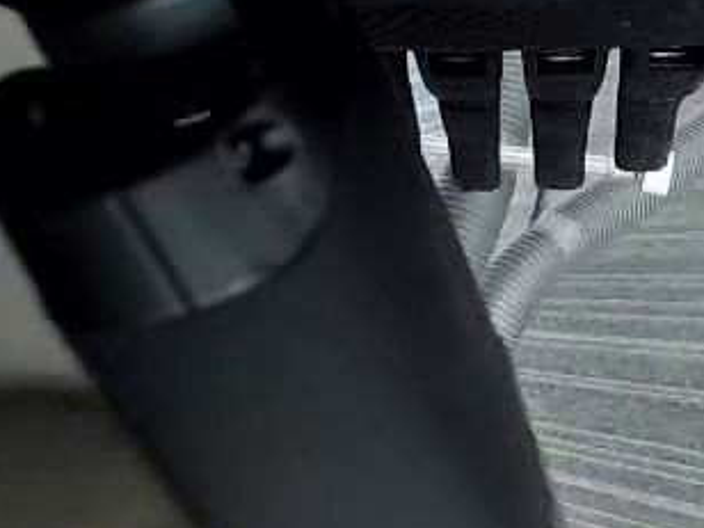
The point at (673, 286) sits 657 millimeters from the camera.
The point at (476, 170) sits 156 millimeters from the camera.
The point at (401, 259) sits 54 millimeters from the camera.
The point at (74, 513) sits 118 millimeters from the camera.
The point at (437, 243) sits 58 millimeters from the camera.
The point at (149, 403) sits 56 millimeters from the camera.
